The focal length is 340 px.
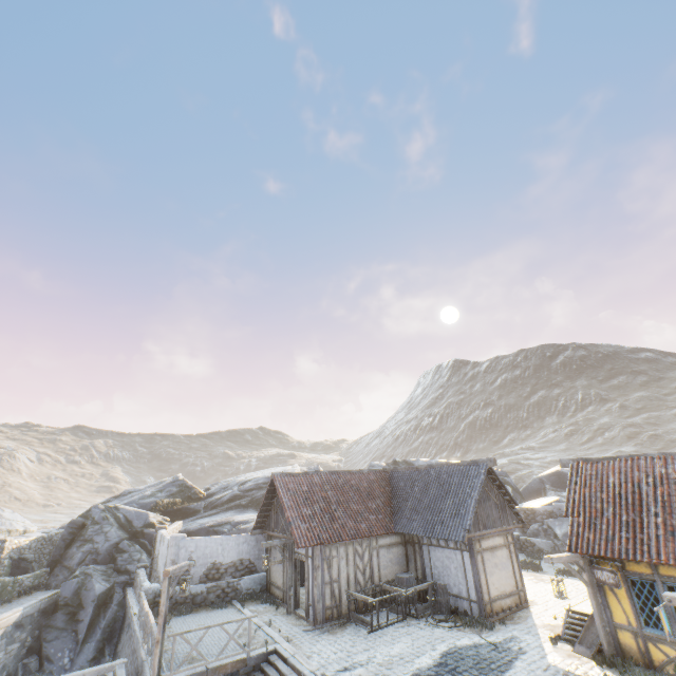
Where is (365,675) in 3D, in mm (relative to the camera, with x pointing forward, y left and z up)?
(10305, -853, -10289)

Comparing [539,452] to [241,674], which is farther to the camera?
[539,452]

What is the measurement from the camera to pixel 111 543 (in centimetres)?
2281

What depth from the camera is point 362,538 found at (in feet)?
52.9

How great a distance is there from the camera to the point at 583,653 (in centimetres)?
1076

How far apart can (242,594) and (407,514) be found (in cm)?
963

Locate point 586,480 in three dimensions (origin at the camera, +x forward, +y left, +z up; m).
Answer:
(12.83, -9.44, -5.39)

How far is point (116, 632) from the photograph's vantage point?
19453 mm

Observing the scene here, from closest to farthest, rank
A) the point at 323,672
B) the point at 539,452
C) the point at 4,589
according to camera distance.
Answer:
the point at 323,672 < the point at 4,589 < the point at 539,452

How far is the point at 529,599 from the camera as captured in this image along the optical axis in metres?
15.6

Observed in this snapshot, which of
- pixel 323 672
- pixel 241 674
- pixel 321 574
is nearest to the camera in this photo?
pixel 323 672

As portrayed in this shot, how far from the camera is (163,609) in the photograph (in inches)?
436

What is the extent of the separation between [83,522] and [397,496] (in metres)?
23.0

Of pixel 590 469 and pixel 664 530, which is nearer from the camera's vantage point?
pixel 664 530

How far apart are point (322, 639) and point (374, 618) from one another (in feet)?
8.27

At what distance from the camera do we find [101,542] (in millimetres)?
22750

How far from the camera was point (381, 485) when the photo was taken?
66.1ft

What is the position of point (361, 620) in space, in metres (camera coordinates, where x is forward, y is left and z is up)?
(13.60, -0.96, -11.37)

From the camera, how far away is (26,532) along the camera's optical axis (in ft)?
88.5

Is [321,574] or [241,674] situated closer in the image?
[241,674]

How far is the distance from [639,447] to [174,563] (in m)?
68.2

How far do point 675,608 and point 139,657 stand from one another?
1755cm

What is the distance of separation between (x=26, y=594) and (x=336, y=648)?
21.4 m
